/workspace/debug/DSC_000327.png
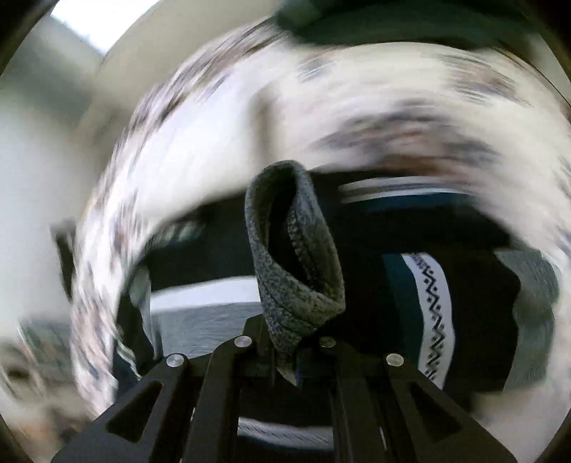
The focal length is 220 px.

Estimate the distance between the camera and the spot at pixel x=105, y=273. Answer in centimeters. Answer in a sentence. In this image, the depth of the spot at pixel x=105, y=273 is roughly 30.7cm.
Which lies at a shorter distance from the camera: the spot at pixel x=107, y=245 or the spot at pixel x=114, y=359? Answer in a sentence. In this photo, of the spot at pixel x=107, y=245 and the spot at pixel x=114, y=359, the one closer to the camera is the spot at pixel x=114, y=359.
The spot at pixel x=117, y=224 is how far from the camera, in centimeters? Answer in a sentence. The distance from the camera to the spot at pixel x=117, y=224 is 33.9cm.
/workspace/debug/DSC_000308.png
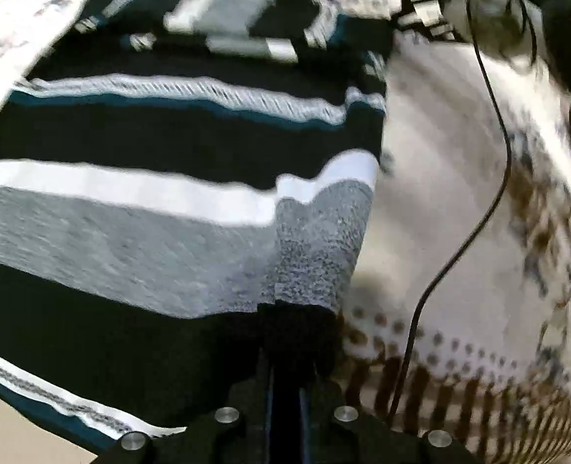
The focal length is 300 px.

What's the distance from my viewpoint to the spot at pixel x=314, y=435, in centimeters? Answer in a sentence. In this image, the depth of the spot at pixel x=314, y=435 is roughly 6.6cm.
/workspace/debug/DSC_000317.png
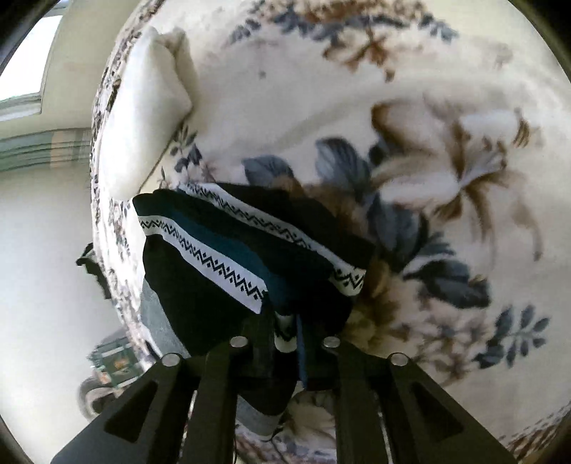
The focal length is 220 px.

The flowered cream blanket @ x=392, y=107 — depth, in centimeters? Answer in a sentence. The camera is separated from the flowered cream blanket @ x=392, y=107 by 11.3cm.
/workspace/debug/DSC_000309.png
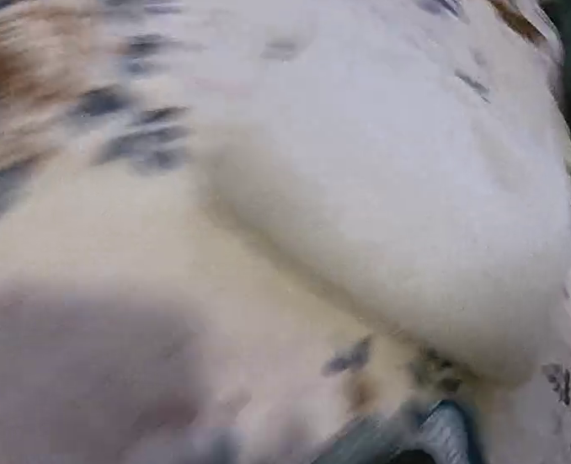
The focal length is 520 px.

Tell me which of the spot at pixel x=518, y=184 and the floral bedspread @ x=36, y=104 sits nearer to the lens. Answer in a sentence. Between the spot at pixel x=518, y=184 and the floral bedspread @ x=36, y=104, the one closer to the camera is the floral bedspread @ x=36, y=104.
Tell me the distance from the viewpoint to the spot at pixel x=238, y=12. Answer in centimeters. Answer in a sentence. The distance from the camera to the spot at pixel x=238, y=12 comes out to 35.4cm.
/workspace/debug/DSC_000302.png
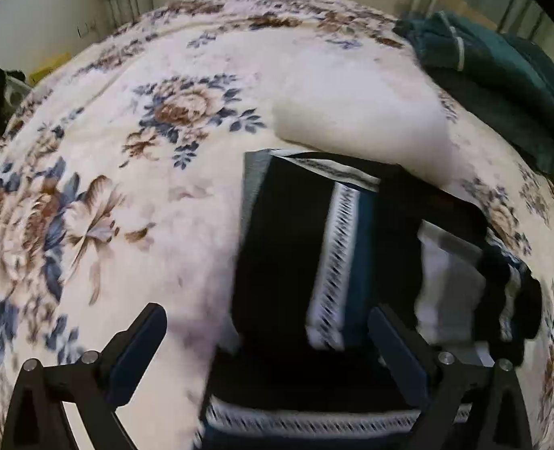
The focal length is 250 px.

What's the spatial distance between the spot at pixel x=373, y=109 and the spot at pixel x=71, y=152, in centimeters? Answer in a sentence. Taking depth into account, the spot at pixel x=373, y=109 and the spot at pixel x=71, y=152 are 48.0cm apart.
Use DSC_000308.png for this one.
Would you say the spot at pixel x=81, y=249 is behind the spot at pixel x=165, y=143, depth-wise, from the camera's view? No.
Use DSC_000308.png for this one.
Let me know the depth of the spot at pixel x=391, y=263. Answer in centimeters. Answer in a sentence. Along the camera's viewing axis, the spot at pixel x=391, y=263 is 21.6cm out.
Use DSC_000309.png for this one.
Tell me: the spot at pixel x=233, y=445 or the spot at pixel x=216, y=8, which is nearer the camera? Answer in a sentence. Of the spot at pixel x=233, y=445 and the spot at pixel x=216, y=8, the one in front from the camera's view is the spot at pixel x=233, y=445.
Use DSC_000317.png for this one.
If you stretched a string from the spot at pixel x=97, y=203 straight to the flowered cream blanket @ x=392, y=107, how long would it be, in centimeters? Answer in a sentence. The distance from the spot at pixel x=97, y=203 to the flowered cream blanket @ x=392, y=107 is 87.2cm.
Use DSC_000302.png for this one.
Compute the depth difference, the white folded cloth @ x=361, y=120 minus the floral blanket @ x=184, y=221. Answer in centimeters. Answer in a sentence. The white folded cloth @ x=361, y=120 is more remote from the camera than the floral blanket @ x=184, y=221 by 6.0cm.
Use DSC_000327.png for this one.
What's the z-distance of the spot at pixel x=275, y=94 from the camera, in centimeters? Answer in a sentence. The range from the camera to the spot at pixel x=275, y=94 is 20.4cm.
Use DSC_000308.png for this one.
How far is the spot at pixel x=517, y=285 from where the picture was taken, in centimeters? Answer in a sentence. The z-distance from the camera to the spot at pixel x=517, y=285 is 24.3cm.
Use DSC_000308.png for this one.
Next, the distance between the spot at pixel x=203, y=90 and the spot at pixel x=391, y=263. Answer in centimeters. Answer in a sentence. Between the spot at pixel x=203, y=90 and the spot at pixel x=391, y=263, the distance is 21.2cm.
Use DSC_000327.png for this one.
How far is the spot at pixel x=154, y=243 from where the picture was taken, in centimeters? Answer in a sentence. From where the picture was taken, the spot at pixel x=154, y=243 is about 23.3cm away.
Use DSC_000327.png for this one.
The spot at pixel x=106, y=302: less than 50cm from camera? Yes.
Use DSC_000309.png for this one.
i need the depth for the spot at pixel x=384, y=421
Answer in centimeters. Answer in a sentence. From where the picture was taken, the spot at pixel x=384, y=421 is about 26.1cm away.
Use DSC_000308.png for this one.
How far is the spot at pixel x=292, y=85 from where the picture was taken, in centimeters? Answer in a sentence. Along the camera's viewing axis, the spot at pixel x=292, y=85 is 25.5cm out.
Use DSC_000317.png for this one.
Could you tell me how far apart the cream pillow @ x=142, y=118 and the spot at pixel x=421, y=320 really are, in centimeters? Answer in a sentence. The real-world distance between the cream pillow @ x=142, y=118 and the spot at pixel x=421, y=320 is approximately 36.3cm.
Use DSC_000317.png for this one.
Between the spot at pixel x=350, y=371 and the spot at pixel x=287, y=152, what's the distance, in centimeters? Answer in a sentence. A string stretched from the spot at pixel x=350, y=371 to the spot at pixel x=287, y=152 would measure 15.1cm.
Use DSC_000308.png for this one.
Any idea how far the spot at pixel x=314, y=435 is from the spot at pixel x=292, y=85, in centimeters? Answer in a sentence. The 3D distance between the spot at pixel x=314, y=435 and the spot at pixel x=292, y=85 comes to 26.6cm.
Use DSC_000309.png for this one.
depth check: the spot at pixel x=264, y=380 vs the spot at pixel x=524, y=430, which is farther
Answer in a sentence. Of the spot at pixel x=264, y=380 and the spot at pixel x=524, y=430, the one farther from the camera is the spot at pixel x=524, y=430.
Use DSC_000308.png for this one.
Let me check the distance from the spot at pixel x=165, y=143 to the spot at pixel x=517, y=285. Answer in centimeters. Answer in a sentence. Measured point to point, the spot at pixel x=165, y=143 and the spot at pixel x=517, y=285 are 34.9cm apart.
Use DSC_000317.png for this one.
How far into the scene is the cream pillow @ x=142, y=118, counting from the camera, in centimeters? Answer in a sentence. From the lens, the cream pillow @ x=142, y=118 is about 21.0cm away.
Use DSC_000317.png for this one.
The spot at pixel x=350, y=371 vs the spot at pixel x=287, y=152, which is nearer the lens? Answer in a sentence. From the camera's viewpoint, the closer of the spot at pixel x=350, y=371 and the spot at pixel x=287, y=152 is the spot at pixel x=350, y=371.
